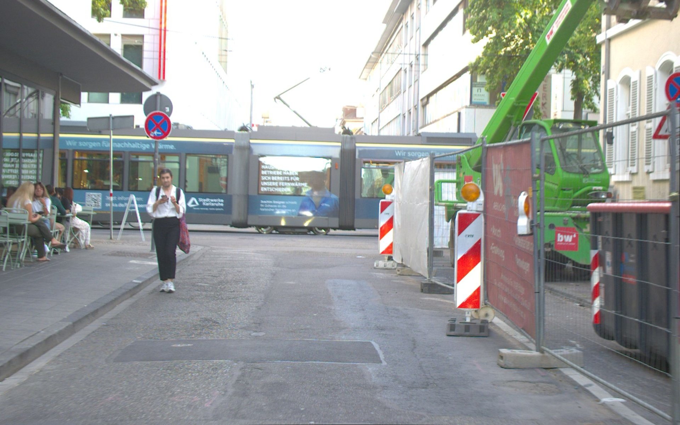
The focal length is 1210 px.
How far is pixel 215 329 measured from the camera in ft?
41.1

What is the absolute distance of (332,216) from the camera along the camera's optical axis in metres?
39.0

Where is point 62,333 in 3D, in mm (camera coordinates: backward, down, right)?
(-11456, 1173, -2597)

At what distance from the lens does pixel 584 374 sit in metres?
10.1

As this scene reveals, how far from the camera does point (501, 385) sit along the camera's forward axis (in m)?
9.55

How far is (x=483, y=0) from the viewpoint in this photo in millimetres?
44429

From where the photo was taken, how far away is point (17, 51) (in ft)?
66.1

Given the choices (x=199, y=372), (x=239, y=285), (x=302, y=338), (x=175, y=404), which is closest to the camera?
(x=175, y=404)

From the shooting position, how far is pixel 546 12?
4612 centimetres

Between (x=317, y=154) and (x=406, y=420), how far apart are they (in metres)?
31.3

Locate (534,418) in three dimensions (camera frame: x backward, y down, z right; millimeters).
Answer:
(-8283, 1424, 1347)

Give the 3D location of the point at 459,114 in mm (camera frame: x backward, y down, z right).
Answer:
(-54943, -4235, 5515)

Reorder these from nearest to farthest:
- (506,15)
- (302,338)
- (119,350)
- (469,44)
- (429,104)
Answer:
(119,350), (302,338), (506,15), (469,44), (429,104)

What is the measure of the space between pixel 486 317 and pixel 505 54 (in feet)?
105

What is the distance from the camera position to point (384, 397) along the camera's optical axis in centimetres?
875

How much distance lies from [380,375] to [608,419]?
6.37 ft

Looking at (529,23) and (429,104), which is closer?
(529,23)

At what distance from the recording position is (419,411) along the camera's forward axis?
331 inches

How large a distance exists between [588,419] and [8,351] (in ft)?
16.0

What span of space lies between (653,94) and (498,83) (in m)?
26.6

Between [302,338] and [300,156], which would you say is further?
[300,156]

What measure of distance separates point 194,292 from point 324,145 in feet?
74.2

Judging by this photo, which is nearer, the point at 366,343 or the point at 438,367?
the point at 438,367
